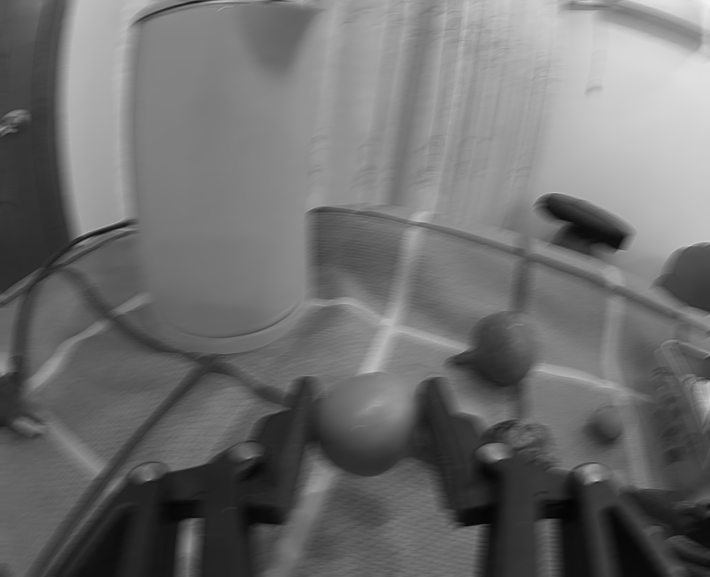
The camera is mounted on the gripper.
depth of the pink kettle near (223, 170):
16.3 centimetres
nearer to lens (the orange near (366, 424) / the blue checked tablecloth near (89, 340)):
the orange
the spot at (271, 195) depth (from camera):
18.7 centimetres
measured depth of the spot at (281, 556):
10.8 centimetres
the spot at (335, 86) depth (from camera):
92.7 centimetres
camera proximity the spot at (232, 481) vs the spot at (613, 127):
the spot at (232, 481)
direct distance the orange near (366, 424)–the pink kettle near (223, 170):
14.4 centimetres
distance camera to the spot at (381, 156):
116.4 centimetres
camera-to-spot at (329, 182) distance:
109.2 centimetres
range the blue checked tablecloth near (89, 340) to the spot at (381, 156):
114.0 centimetres
